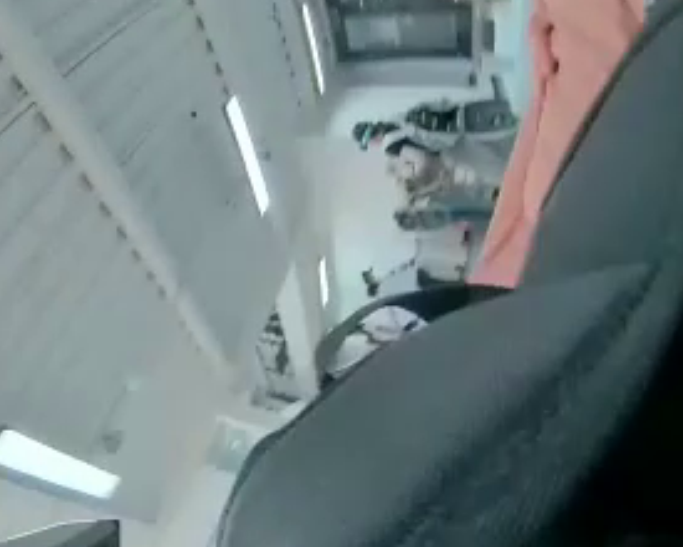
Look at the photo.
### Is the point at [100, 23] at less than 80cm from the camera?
No.

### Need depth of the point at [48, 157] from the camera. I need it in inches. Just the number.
67.5

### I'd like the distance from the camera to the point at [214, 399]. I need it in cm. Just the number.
399.4

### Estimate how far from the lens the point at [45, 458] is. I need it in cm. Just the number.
140.6

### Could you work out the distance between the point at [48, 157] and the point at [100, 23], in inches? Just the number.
42.4

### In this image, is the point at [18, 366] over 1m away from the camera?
Yes.

